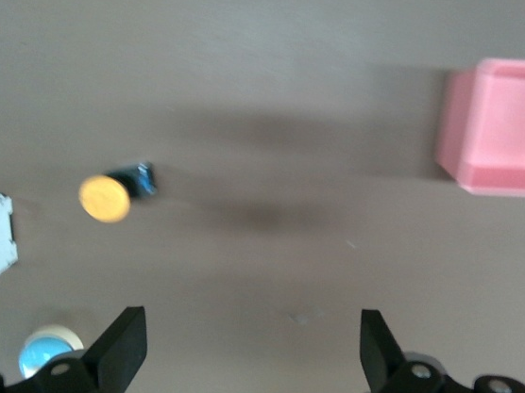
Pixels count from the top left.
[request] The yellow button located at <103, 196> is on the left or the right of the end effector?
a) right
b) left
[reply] b)
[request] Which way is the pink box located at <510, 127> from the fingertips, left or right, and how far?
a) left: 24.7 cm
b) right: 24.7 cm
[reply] b)
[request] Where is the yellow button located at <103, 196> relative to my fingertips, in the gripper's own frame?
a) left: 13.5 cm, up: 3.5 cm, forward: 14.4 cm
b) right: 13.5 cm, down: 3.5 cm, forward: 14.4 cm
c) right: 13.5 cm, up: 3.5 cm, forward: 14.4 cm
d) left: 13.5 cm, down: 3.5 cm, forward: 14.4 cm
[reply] a)
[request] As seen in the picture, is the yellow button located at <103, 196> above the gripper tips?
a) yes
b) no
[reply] a)
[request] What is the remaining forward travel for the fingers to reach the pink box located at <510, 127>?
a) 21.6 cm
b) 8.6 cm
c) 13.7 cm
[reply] a)
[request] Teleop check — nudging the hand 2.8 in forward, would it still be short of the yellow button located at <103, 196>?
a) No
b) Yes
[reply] b)
